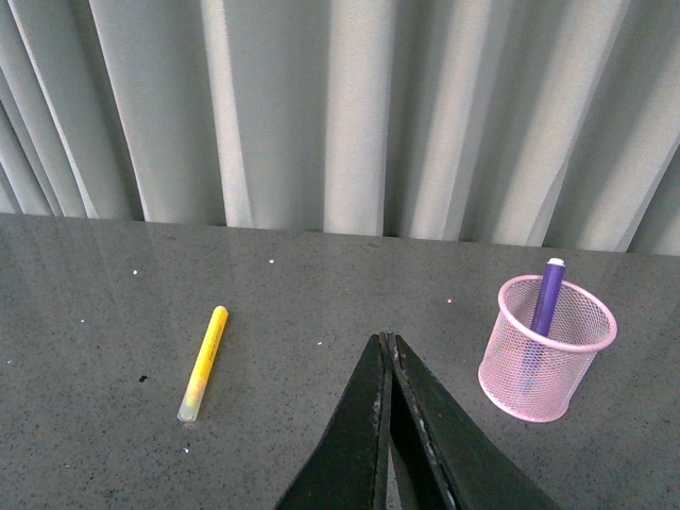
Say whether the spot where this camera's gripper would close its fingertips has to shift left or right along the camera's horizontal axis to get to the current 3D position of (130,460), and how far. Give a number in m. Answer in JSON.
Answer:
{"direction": "left", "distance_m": 0.169}

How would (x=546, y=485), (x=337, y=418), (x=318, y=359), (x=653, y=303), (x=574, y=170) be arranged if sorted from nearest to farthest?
(x=337, y=418), (x=546, y=485), (x=318, y=359), (x=653, y=303), (x=574, y=170)

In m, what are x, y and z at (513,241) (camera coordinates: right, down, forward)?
(0.257, -0.029, 0.626)

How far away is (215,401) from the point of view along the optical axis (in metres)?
0.369

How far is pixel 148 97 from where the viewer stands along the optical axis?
1.698ft

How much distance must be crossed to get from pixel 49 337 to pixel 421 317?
389mm

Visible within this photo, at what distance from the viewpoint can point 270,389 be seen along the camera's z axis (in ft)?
1.251

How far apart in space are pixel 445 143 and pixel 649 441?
377 millimetres

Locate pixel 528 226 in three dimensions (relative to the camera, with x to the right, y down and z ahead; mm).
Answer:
(268, -49, 600)

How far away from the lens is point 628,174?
0.555 m

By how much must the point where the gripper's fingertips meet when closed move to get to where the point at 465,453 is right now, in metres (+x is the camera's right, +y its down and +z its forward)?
(0.010, 0.007, -0.038)

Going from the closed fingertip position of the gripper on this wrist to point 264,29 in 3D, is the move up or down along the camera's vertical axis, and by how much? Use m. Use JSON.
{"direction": "up", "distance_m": 0.283}

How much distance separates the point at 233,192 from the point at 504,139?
382 millimetres

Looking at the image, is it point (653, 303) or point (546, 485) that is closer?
point (546, 485)

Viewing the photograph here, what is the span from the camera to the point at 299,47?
0.508 metres

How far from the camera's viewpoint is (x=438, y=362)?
418mm

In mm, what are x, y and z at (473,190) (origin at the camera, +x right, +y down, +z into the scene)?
(192, -102, 610)

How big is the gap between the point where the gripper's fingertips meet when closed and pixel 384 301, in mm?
398

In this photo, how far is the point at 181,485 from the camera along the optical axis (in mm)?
307

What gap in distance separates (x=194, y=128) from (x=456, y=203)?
37.6cm

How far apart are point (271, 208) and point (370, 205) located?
0.142 meters

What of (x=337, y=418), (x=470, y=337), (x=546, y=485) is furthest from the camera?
(x=470, y=337)

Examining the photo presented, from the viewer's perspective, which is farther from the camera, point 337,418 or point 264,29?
point 264,29

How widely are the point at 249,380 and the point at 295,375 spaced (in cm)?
4.3

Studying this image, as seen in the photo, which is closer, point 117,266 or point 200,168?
point 117,266

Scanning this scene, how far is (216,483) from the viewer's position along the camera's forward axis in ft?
1.012

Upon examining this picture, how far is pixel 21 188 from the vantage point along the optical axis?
1.973ft
